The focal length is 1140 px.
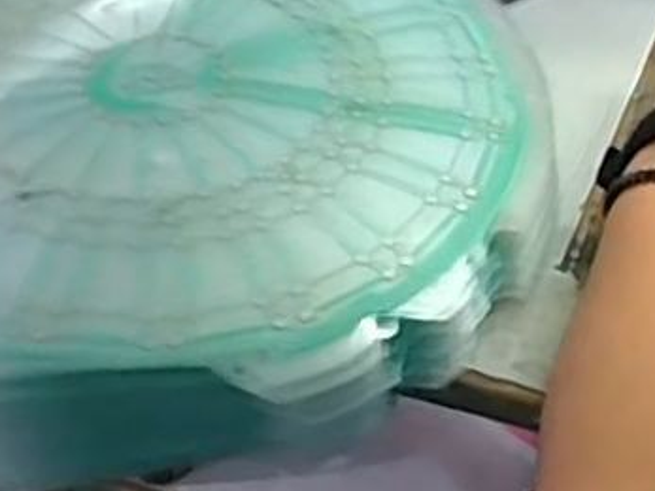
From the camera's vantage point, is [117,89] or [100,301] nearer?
[100,301]

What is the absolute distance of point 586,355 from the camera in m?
0.441

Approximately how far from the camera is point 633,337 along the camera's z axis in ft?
1.457

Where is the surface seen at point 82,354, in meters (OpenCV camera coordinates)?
(-0.092, 0.041, 0.429)

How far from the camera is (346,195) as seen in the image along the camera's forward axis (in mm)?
497

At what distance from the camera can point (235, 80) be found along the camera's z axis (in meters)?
0.549

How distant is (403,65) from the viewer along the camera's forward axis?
56.6cm

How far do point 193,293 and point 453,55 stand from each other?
8.03 inches

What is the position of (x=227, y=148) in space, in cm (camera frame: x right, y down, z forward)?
(-4.4, -4.3, 51.2)

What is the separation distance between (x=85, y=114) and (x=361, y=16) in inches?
6.08

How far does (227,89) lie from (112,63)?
0.059 metres

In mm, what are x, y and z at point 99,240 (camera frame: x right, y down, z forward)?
(-93, -2, 470)

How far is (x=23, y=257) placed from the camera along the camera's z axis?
1.515ft

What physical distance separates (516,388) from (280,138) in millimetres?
153

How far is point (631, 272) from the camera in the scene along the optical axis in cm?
46.4

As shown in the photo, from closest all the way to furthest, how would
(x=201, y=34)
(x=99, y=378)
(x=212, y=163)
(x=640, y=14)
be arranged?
1. (x=99, y=378)
2. (x=212, y=163)
3. (x=201, y=34)
4. (x=640, y=14)

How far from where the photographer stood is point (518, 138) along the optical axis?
0.529m

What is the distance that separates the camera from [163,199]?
48.6cm

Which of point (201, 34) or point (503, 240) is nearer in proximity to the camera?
point (503, 240)

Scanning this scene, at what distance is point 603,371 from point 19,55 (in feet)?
1.048

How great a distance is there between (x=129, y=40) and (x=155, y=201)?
0.393 feet

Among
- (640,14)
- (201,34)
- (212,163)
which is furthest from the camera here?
(640,14)

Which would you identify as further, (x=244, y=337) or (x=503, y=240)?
(x=503, y=240)
